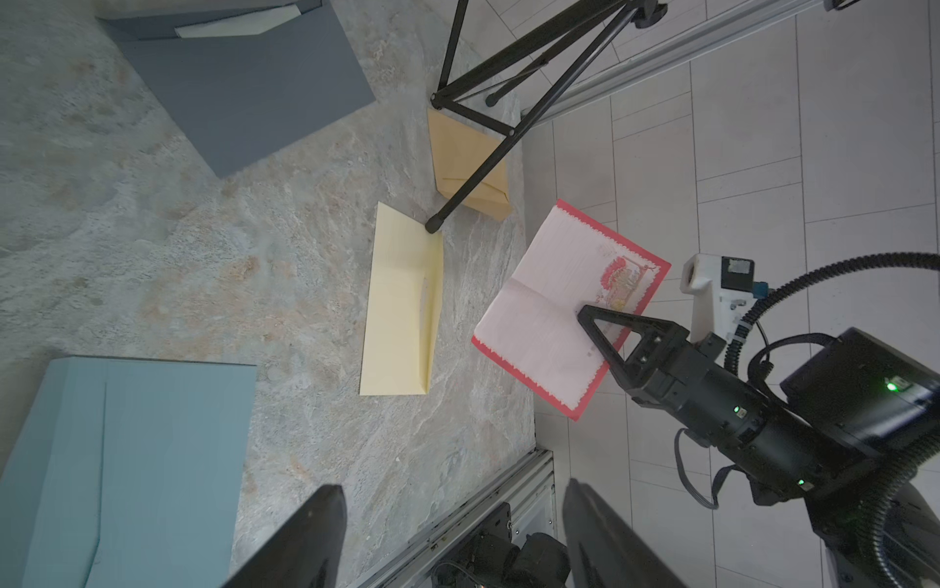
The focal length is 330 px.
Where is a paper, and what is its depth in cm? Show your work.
Position in the image: (406, 284)
Endpoints: (395, 394), (413, 219)
Size in pixels = sqrt((413 - 395)**2 + (394 - 219)**2) = 176 px
True size ~ 21.6 cm
Distance = focal length * true size / size in pixels = 330 * 21.6 / 176 = 40.5 cm
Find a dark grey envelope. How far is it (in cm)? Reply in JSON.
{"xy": [249, 92], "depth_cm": 29.4}
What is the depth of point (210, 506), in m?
0.260
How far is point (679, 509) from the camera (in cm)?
61.2
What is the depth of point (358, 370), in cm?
37.1
